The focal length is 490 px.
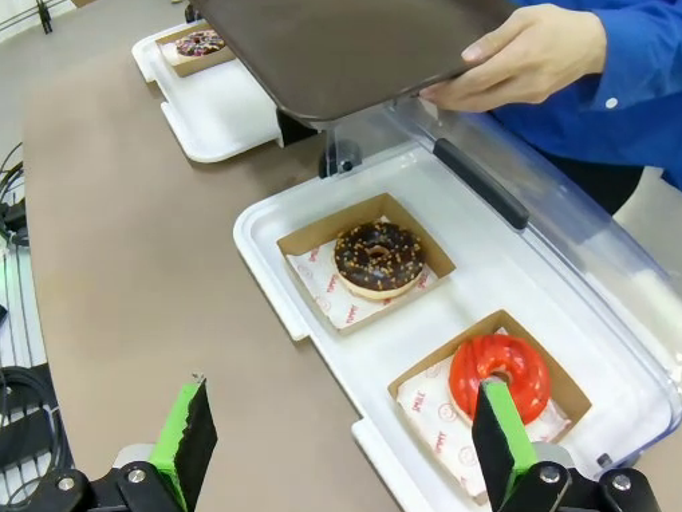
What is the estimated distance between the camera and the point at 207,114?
0.70 metres

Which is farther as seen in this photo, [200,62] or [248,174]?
[200,62]

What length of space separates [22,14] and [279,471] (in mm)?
4434

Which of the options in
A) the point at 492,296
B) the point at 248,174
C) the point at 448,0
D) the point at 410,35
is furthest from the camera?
the point at 248,174

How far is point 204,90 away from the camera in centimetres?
74.6

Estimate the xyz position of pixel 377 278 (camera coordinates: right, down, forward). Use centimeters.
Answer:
(3.5, 2.1, 47.1)

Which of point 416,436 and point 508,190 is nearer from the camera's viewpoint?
point 508,190

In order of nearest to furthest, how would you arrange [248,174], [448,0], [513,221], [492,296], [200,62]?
[513,221] → [448,0] → [492,296] → [248,174] → [200,62]

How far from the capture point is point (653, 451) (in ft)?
1.27

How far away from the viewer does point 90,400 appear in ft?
1.43

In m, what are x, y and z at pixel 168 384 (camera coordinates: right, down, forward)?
(-0.170, 0.126, 0.446)

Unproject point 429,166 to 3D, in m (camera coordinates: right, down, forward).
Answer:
(0.115, -0.116, 0.615)

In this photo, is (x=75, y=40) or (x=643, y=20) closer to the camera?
(x=643, y=20)

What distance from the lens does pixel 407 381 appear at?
0.43m

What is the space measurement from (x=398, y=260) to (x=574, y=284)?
219 mm

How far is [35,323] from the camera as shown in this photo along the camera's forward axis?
65.5 centimetres

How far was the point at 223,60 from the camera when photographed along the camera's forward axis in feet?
2.60

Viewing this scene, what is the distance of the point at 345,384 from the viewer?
1.389ft

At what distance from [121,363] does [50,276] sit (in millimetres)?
175

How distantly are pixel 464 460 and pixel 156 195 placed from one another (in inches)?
19.19

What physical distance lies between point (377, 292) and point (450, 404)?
12.9 centimetres

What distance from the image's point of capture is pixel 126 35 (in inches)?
112.33

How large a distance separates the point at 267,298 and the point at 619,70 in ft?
1.31
